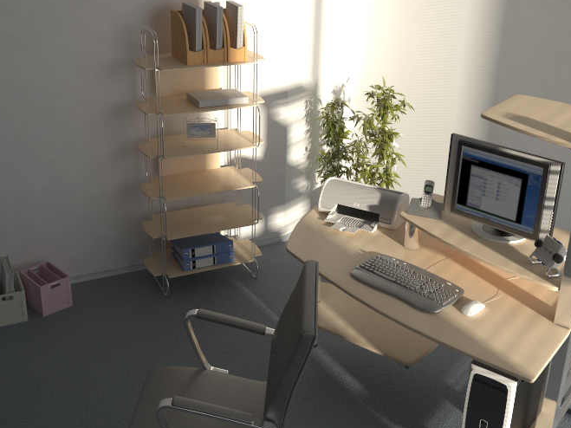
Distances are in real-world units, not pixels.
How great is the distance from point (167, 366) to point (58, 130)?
6.06 ft

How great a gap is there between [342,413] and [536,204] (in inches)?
52.7

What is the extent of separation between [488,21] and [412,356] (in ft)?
7.52

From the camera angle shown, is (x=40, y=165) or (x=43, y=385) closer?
(x=43, y=385)

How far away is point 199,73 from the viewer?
4.50 metres

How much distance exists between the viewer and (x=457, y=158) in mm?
3405

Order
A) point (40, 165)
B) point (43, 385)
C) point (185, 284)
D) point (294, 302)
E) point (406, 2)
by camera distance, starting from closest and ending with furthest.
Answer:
point (294, 302) → point (43, 385) → point (40, 165) → point (185, 284) → point (406, 2)

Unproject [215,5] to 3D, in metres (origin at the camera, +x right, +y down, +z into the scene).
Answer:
(-0.38, -1.13, 4.14)

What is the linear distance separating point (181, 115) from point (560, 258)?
2.46 metres

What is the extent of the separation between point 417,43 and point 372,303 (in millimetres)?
2503

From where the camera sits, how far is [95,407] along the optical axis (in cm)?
367

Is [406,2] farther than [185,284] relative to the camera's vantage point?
Yes

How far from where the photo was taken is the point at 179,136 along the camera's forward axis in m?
4.57

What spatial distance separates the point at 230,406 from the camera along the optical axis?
9.53 feet

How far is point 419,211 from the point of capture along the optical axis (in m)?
3.60

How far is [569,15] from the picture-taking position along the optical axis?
4455 millimetres

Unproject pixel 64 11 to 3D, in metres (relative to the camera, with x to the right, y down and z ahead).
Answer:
(-1.19, -1.09, 4.09)

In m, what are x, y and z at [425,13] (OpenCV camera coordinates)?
(0.92, -1.32, 5.00)

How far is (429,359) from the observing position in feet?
13.4

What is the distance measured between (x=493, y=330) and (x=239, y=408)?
3.37 feet

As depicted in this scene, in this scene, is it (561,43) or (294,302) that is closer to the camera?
(294,302)

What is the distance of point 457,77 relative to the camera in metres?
5.02

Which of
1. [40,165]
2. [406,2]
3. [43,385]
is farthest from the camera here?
[406,2]
